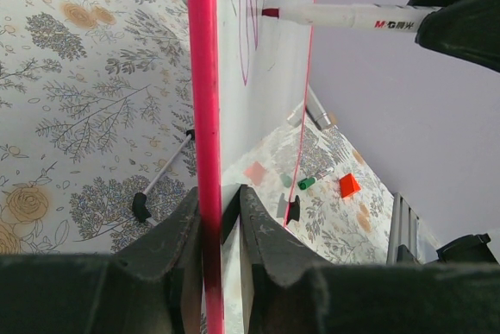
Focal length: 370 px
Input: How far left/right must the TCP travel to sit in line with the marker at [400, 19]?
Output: right 2.7 inches
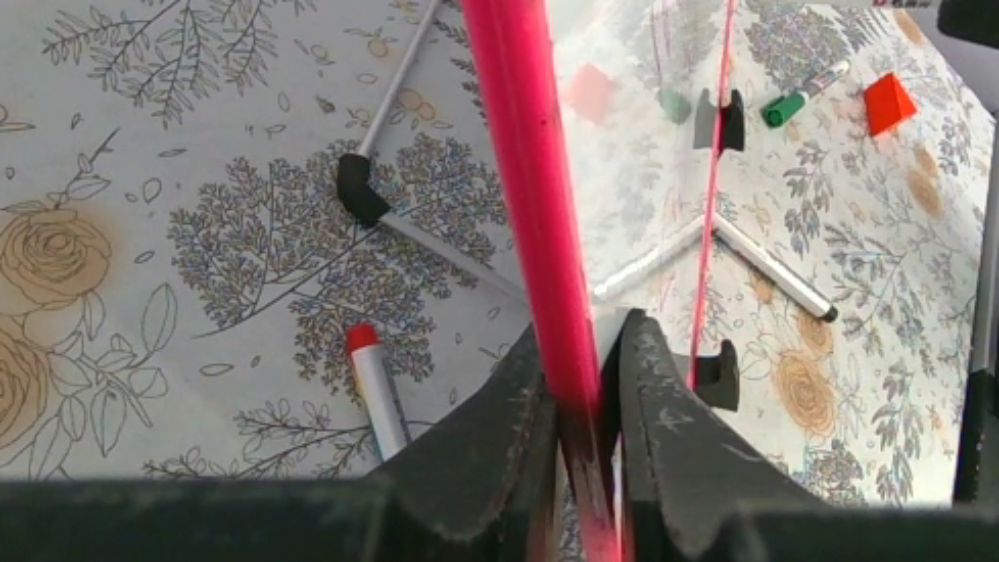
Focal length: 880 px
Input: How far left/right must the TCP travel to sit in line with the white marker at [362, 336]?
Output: left 2.8 inches
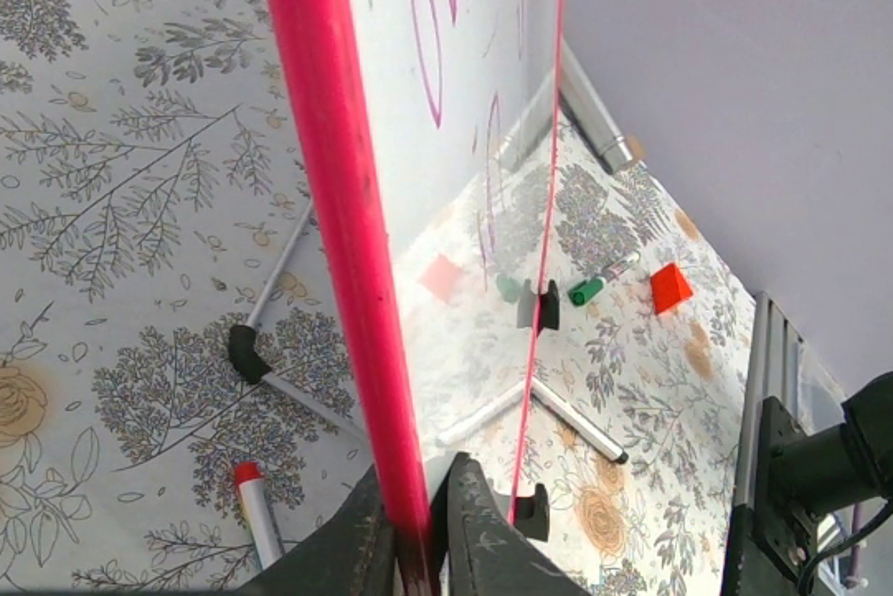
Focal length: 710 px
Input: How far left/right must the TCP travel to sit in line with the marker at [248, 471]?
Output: left 2.6 inches
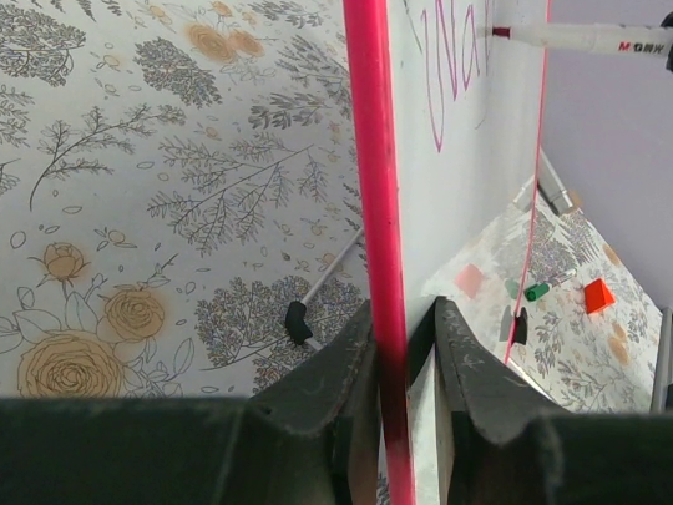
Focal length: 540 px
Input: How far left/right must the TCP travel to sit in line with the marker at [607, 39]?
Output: right 2.7 inches
